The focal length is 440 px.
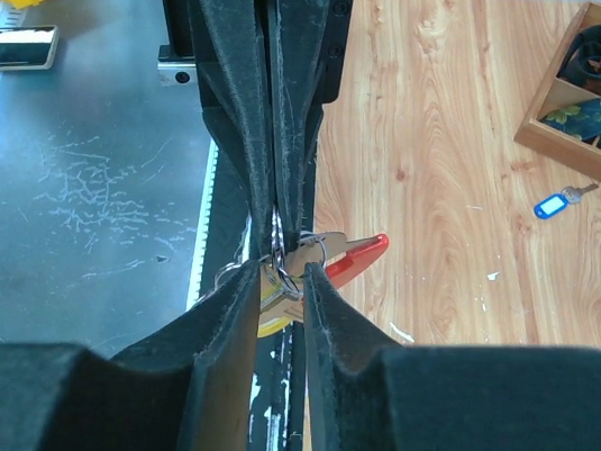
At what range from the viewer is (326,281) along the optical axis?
12.3 cm

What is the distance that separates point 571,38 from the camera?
0.62 m

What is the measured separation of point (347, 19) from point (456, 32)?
61.3 cm

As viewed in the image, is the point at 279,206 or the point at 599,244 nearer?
the point at 279,206

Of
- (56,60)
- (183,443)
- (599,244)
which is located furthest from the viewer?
(56,60)

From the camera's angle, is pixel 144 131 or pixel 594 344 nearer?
pixel 594 344

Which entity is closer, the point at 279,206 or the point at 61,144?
the point at 279,206

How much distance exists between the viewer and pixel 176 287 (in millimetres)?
538

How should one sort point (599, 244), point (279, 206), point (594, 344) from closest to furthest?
point (279, 206) < point (594, 344) < point (599, 244)

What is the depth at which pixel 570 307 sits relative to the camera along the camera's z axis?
53.0cm

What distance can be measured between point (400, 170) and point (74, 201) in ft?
1.45

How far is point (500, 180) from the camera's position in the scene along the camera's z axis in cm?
59.2

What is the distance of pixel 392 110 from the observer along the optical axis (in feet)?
2.08

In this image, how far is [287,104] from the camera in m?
0.14

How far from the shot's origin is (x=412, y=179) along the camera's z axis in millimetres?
594

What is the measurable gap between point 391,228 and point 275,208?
0.45m

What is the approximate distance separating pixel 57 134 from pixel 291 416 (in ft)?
1.64

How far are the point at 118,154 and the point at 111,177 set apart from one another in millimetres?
35

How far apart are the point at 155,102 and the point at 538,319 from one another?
0.59 meters

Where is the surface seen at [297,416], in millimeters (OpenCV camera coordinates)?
(-4, 212, 489)

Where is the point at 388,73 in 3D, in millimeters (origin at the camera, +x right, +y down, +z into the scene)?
(134, -231, 659)

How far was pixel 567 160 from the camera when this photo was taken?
0.59 meters

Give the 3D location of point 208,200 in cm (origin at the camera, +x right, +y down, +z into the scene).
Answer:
(-12.2, -3.3, 58.0)
